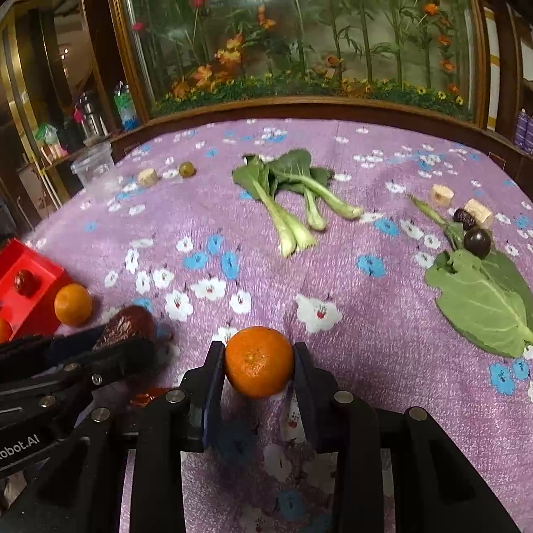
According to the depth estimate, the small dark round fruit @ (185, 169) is 32.5 centimeters from the camera.
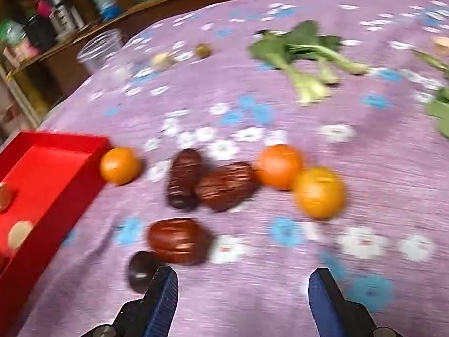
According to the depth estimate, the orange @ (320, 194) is 17.9 centimeters from the camera.
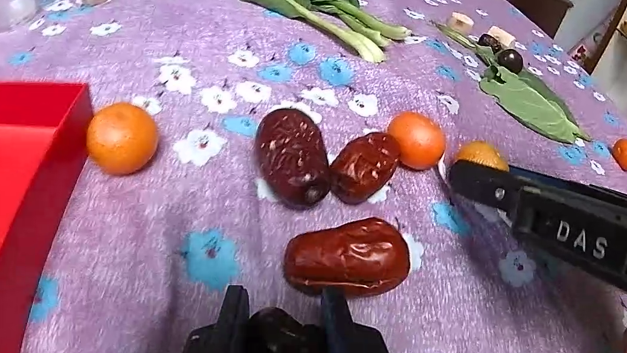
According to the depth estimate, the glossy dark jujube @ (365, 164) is 16.5 centimeters from the camera.
